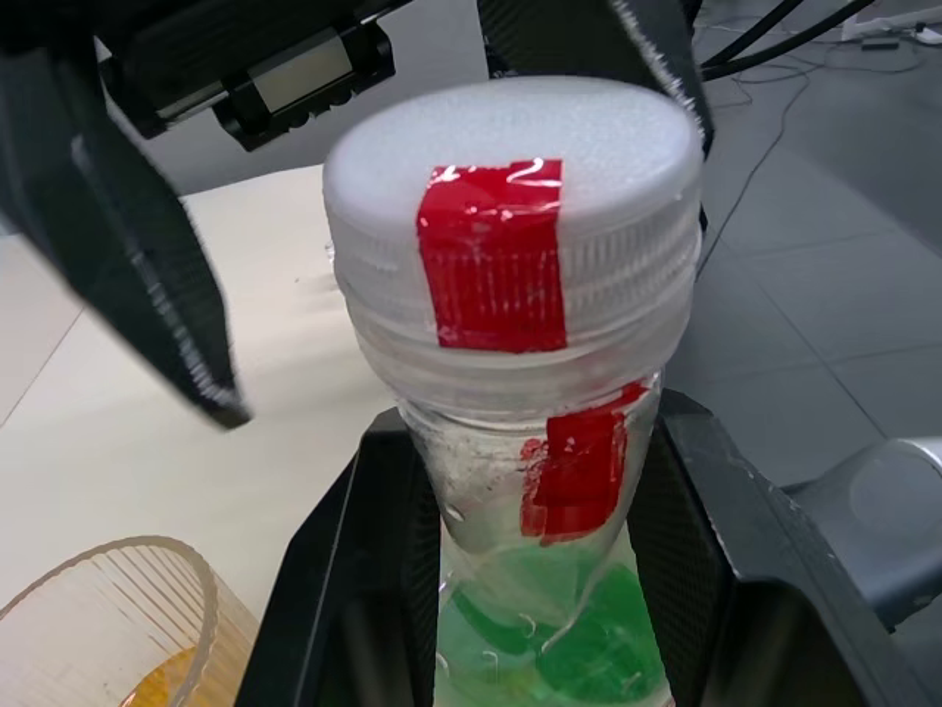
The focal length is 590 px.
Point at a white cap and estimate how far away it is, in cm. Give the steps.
Location: (626, 143)
Opposite edges: (336, 250), (699, 239)
Size in pixels = √((699 − 336)² + (250 − 239)²) = 363 px
Physical size ≈ 3.5 cm
Depth = focal length × physical size / size in pixels = 590 × 3.5 / 363 = 5.7 cm
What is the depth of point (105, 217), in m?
0.07
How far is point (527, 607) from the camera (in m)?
0.08
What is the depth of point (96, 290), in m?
0.06
